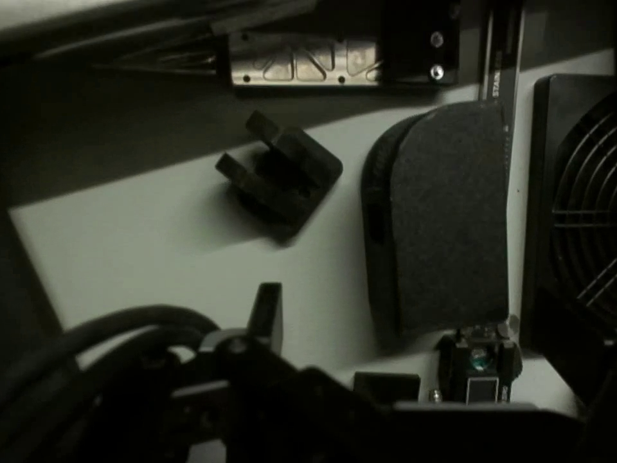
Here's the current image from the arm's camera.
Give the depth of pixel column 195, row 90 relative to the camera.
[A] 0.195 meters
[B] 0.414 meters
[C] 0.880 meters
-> [A]
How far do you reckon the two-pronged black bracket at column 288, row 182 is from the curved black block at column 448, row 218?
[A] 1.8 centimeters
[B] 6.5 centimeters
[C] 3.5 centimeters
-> [B]
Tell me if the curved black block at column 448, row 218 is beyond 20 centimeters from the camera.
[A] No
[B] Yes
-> [A]
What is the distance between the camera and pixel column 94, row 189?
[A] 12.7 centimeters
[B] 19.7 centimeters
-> [B]
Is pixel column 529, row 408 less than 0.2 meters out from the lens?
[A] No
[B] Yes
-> [B]
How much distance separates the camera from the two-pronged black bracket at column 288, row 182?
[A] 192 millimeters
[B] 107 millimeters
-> [A]
